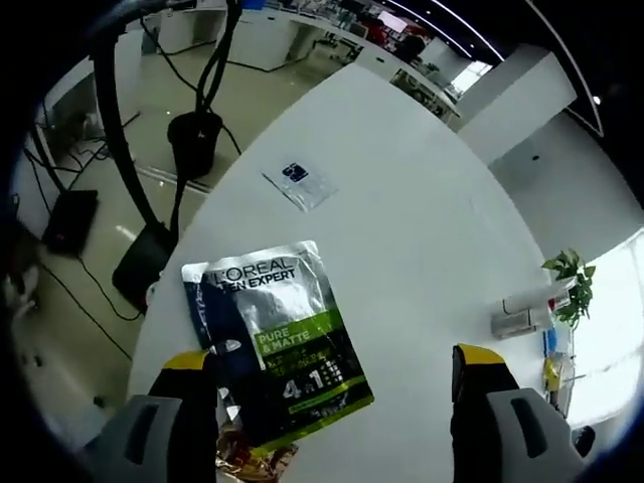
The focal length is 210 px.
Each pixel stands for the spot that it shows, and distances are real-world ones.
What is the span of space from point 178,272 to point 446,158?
0.613m

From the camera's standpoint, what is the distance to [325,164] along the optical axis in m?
0.238

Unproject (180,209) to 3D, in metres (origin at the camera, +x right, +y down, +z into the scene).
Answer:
(-0.743, -0.224, 0.838)

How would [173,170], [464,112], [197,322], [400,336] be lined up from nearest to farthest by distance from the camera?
1. [197,322]
2. [400,336]
3. [173,170]
4. [464,112]

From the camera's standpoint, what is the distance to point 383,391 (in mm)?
164

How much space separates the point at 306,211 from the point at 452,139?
775 millimetres

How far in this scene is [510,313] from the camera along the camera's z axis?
0.862 feet

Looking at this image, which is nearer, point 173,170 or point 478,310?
point 478,310

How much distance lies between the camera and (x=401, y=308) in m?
0.209

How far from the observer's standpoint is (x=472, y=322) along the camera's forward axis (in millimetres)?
263

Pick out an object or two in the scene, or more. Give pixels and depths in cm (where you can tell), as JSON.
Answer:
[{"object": "gold foil packet", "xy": [252, 463]}, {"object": "round white table", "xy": [422, 231], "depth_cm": 27.4}]

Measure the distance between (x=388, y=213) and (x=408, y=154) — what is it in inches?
7.53

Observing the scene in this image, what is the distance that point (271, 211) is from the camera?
0.599 ft

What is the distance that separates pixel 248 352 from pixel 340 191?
0.185 m

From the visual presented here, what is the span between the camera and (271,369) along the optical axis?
0.133 m

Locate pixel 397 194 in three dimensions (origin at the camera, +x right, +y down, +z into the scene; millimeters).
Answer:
(93, -85, 281)

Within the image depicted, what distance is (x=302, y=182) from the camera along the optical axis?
0.212m

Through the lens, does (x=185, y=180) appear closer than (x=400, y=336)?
No
